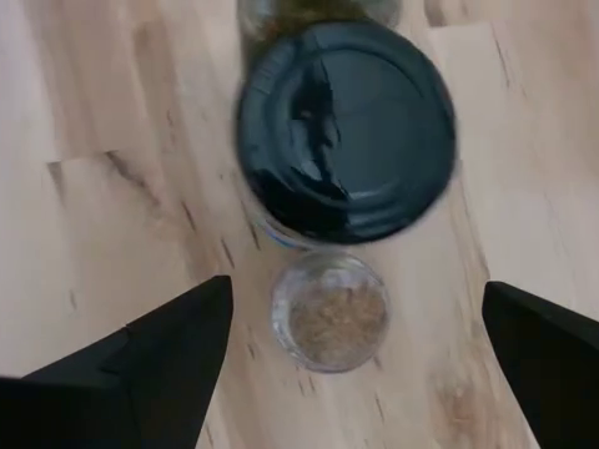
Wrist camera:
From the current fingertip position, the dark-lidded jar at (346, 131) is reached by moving 6 mm to the left, 46 mm up and 19 mm back.
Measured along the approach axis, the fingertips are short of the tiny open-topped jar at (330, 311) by 7 mm.
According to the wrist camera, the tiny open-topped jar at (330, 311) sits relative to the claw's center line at 10 mm down.
